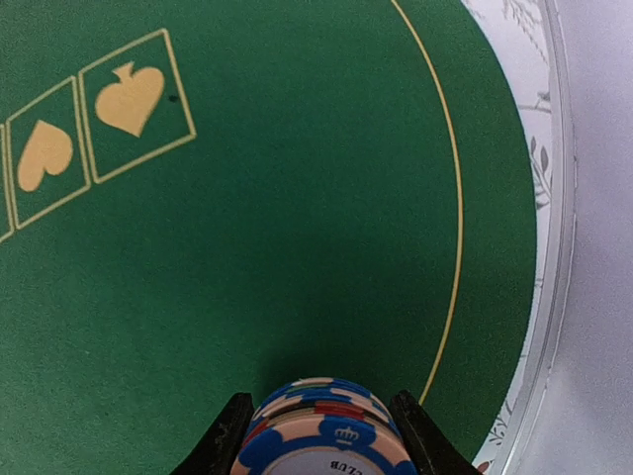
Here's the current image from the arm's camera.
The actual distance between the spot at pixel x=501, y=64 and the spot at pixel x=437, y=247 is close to 91 mm.
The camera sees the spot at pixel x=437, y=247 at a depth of 111 mm.
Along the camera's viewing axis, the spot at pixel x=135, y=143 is 107 mm out.
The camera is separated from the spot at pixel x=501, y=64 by 122 mm.
